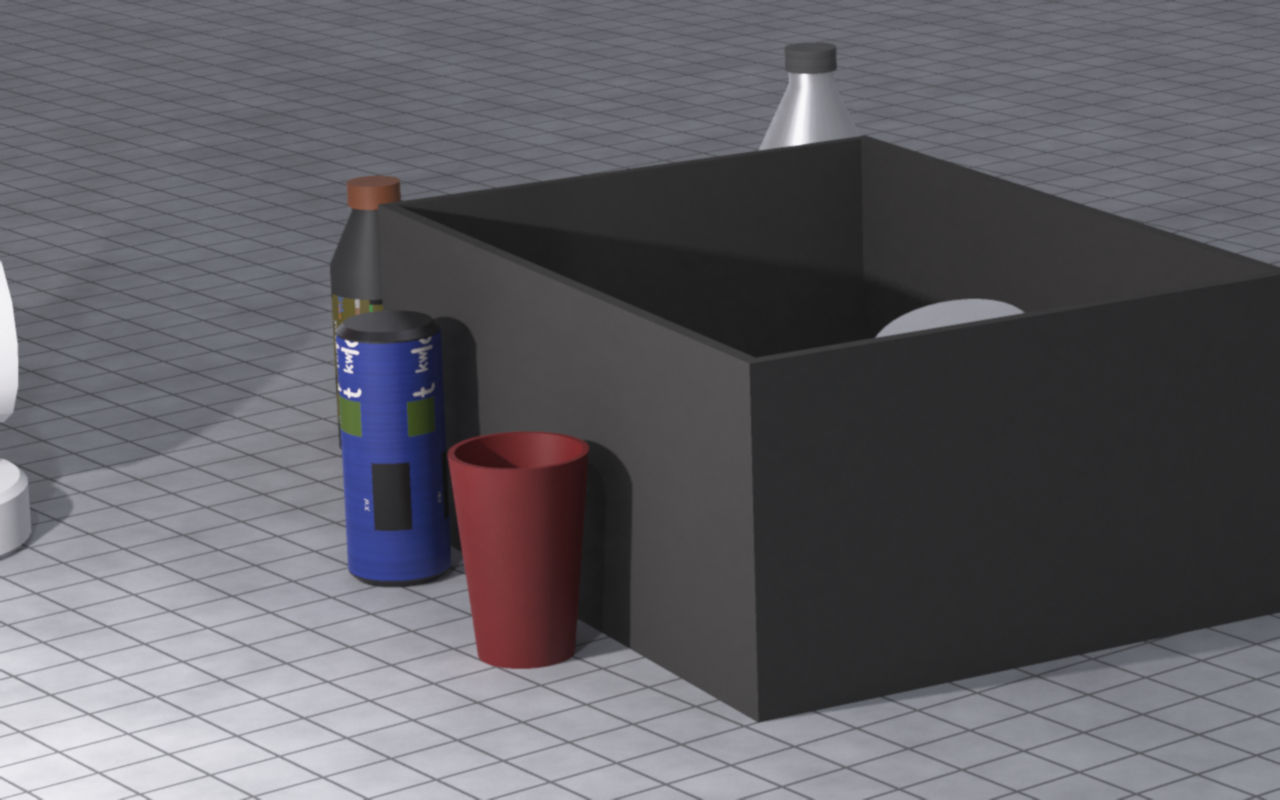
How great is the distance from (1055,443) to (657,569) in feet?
0.646

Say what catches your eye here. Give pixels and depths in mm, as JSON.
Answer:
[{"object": "cup", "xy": [522, 542], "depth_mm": 1984}]

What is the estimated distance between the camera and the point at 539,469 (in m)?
1.973

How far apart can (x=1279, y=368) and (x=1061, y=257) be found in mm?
192

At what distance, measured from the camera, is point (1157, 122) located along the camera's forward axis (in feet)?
10.510

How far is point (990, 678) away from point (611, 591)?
7.65 inches

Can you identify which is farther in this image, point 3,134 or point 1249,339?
point 3,134

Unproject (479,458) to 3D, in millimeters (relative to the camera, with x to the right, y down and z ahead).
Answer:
(-77, 28, 2027)

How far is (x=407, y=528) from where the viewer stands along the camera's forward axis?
6.974 feet

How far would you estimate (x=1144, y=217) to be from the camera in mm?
2894

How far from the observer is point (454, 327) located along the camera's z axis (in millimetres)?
2158

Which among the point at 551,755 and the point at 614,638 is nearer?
the point at 551,755

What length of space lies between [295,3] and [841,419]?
79.18 inches

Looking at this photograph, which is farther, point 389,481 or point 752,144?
point 752,144

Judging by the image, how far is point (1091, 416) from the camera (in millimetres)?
1974

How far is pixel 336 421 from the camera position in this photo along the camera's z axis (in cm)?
244.8

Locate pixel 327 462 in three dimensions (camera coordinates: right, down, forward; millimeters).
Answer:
(-176, 35, 2365)

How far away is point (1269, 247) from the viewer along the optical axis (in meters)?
2.796
